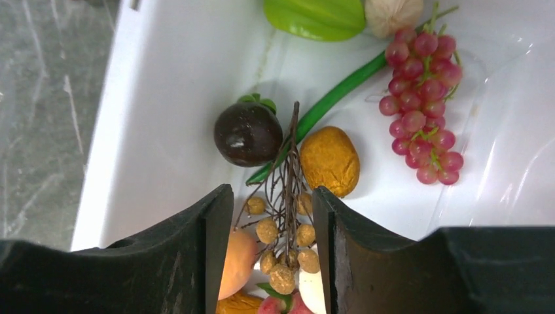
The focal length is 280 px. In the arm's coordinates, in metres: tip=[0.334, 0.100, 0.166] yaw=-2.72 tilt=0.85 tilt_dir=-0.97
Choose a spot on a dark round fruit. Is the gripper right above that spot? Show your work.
Dark round fruit: pixel (247, 127)
Where the gripper would land: (302, 171)
Offset right in the picture ≈ -0.044 m
Offset up in the picture ≈ 0.039 m
Picture right, in the arm's axes = (cos(yaw), sin(yaw)) = (cos(-2.72), sin(-2.72)) = (-0.912, -0.409)
Picture up, in the arm's axes = (-sin(yaw), cos(yaw)) = (0.409, -0.912)
Move = offset right * picture right + offset up * picture up = -0.044 * (-0.912, -0.409) + 0.039 * (0.409, -0.912) = (0.056, -0.018) m
New position = tip + move = (0.334, 0.100) + (0.056, -0.018) = (0.390, 0.082) m
Distance to move = sqrt(0.056^2 + (-0.018)^2) = 0.059 m
Lined up (within 0.02 m)? 0.059 >= 0.02, so no
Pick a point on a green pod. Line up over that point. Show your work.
Green pod: pixel (319, 19)
Where the gripper would land: (302, 171)
Offset right in the picture ≈ 0.016 m
Offset up in the picture ≈ 0.132 m
Picture right, in the arm's axes = (cos(yaw), sin(yaw)) = (cos(-2.72), sin(-2.72)) = (-0.912, -0.409)
Picture up, in the arm's axes = (-sin(yaw), cos(yaw)) = (0.409, -0.912)
Move = offset right * picture right + offset up * picture up = 0.016 * (-0.912, -0.409) + 0.132 * (0.409, -0.912) = (0.039, -0.127) m
New position = tip + move = (0.334, 0.100) + (0.039, -0.127) = (0.373, -0.027) m
Distance to move = sqrt(0.039^2 + (-0.127)^2) = 0.133 m
Lined up before the move (within 0.02 m)? 0.133 >= 0.02, so no
